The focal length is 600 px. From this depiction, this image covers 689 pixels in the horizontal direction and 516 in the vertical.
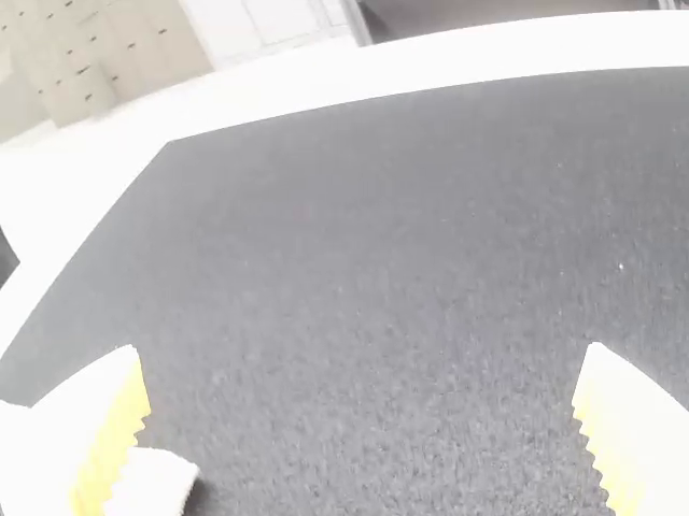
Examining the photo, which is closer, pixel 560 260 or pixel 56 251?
pixel 560 260

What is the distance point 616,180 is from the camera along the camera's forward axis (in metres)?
0.503

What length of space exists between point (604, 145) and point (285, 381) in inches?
15.28

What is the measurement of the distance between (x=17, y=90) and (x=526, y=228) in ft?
19.709

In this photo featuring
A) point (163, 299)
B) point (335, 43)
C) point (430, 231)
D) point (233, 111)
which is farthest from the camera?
point (335, 43)

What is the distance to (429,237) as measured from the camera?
0.540 meters

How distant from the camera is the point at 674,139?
1.693 feet

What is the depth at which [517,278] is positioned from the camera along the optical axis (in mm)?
461

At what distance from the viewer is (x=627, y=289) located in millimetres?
409

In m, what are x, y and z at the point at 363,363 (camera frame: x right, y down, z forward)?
(0.008, 0.072, 0.453)

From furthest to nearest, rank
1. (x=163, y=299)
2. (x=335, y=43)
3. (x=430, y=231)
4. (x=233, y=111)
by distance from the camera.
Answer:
(x=335, y=43), (x=233, y=111), (x=163, y=299), (x=430, y=231)

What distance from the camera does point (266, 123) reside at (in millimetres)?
882

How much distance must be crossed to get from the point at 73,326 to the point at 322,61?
0.665 metres

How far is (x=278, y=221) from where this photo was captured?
0.651 m

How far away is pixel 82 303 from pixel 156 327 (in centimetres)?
17.1

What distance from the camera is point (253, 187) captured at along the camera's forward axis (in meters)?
0.736

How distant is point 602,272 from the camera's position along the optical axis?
0.431 meters

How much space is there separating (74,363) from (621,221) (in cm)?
57.7

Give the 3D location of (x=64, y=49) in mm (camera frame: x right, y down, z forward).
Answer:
(-2607, -1987, 4416)

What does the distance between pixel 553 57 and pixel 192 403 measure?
650 millimetres

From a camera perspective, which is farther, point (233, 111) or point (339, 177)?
point (233, 111)

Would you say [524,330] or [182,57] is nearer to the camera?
[524,330]

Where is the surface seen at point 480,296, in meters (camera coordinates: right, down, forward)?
(0.101, 0.021, 0.462)
